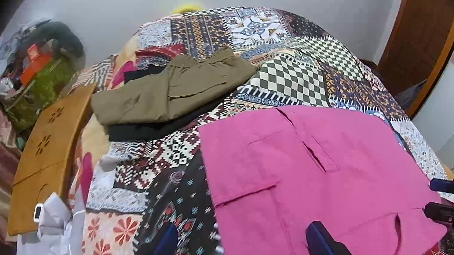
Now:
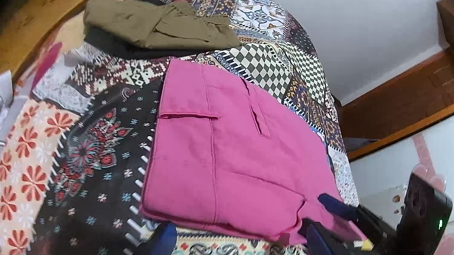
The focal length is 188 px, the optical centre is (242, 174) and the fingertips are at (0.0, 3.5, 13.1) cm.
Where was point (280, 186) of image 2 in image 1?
[367, 223]
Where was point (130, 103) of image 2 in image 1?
[183, 190]
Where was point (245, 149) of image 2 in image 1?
[317, 205]
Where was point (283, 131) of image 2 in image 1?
[347, 151]
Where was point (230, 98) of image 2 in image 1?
[276, 146]
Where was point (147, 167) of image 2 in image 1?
out of view
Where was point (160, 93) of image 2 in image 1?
[206, 173]
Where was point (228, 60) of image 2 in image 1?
[255, 94]
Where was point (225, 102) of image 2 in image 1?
[274, 155]
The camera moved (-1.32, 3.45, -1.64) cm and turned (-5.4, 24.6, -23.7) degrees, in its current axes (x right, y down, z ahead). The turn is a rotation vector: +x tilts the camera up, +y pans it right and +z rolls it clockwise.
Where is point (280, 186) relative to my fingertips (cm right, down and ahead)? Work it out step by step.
Match in image 1: (367, 223)
Lens distortion: too large to triangulate
Estimated depth ~ 16.3 cm
Right of the camera = (x - centre x) * depth / focal length = (280 - 242) * 16.3 / 188 = 3.3 cm
Down from the camera = (y - centre y) * depth / focal length = (186 - 174) * 16.3 / 188 = 1.0 cm
Offset = (right, down, depth) - fingertips = (3.3, 1.0, 16.3) - (0.0, 3.5, 13.1) = (3.3, -2.5, 3.2) cm
Between the fingers? no
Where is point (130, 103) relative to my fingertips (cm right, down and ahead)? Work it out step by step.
Match in image 1: (183, 190)
Lens distortion: too large to triangulate
Estimated depth ~ 16.1 cm
Right of the camera ~ -11.7 cm
Down from the camera ~ -7.5 cm
Offset = (right, down, depth) - fingertips = (-11.7, -7.5, 16.1) - (0.0, 3.5, 13.1) = (-11.7, -11.0, 3.0) cm
Between the fingers? no
